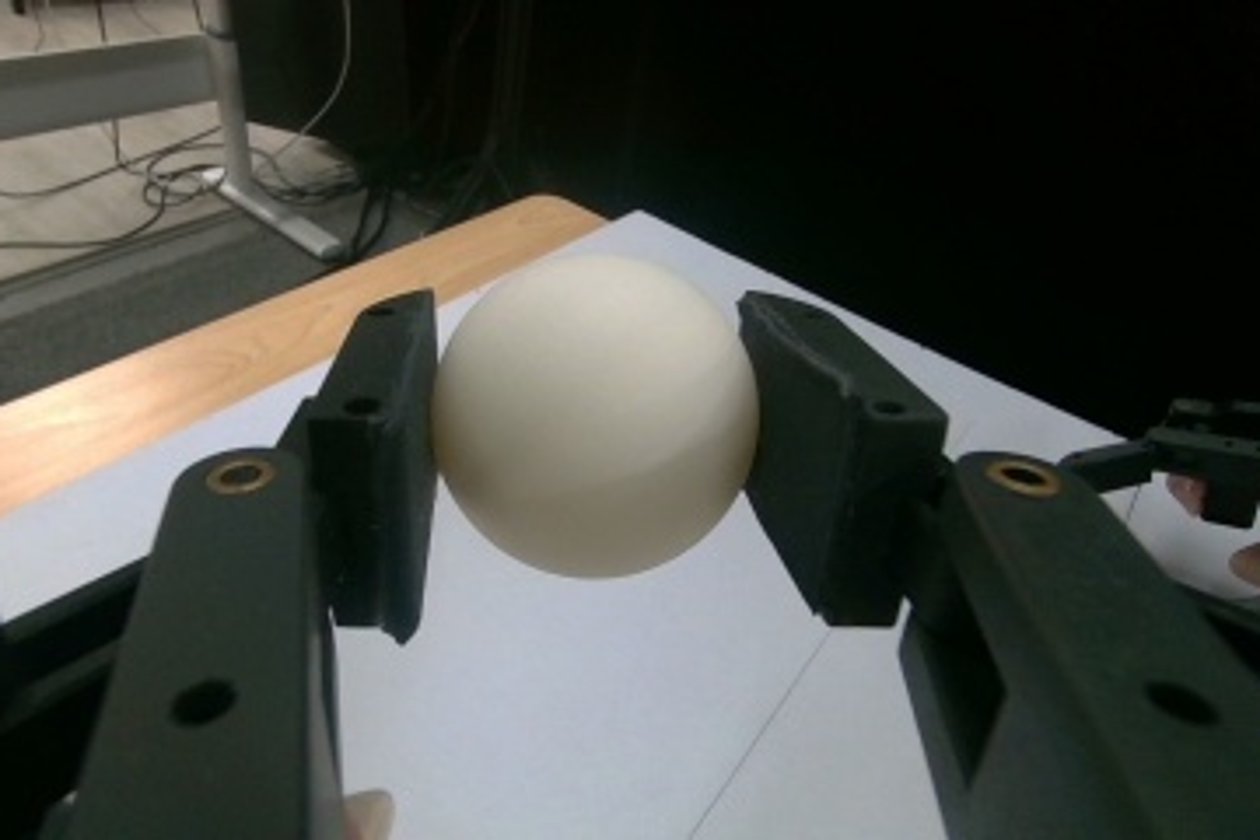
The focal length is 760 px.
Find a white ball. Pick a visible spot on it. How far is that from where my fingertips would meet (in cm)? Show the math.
Where the fingertips would meet: pixel (571, 387), depth ≈ 10.8 cm
White ball: pixel (593, 411), depth ≈ 9.7 cm
Ahead = object depth − fingertip depth = 9.7 − 10.8 = -1.1 cm
Right of the fingertips ≈ 0.2 cm
Down from the fingertips ≈ 0.4 cm
Total distance = √(ahead² + right² + down²) = √((-1.1)² + 0.2² + 0.4²) = 1.2 cm
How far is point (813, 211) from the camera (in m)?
1.250
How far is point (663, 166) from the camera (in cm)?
145.7
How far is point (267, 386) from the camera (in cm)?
45.5
